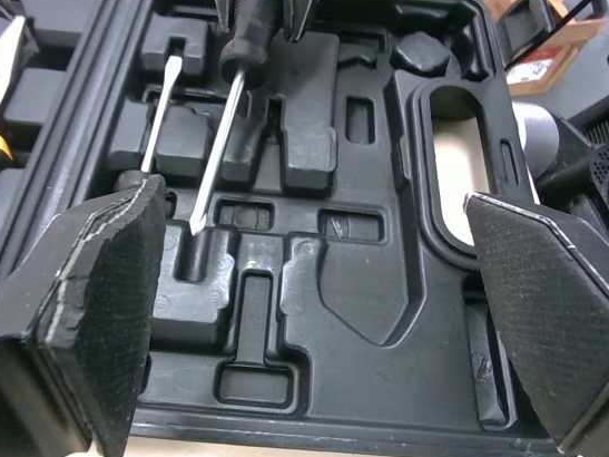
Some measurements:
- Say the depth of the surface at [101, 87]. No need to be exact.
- 7 in.
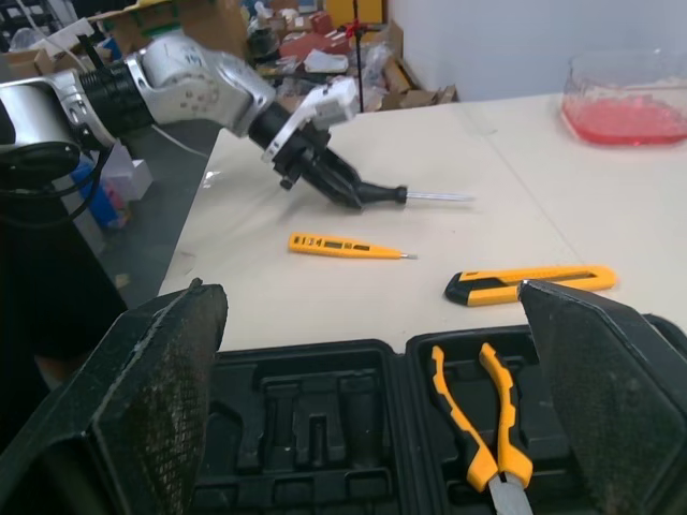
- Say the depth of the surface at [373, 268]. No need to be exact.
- 15 in.
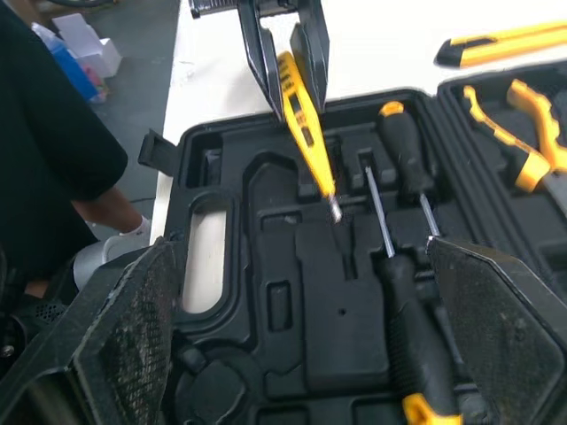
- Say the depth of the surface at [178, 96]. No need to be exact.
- 14 in.
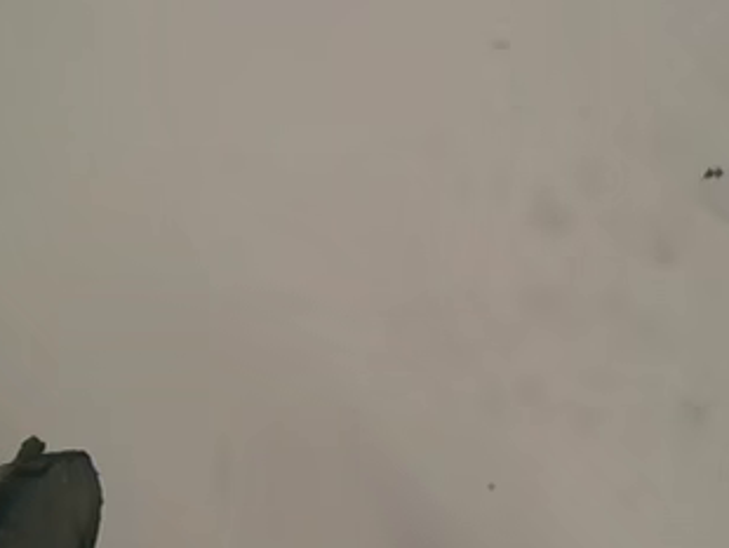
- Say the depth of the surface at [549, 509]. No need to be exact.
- 7 in.
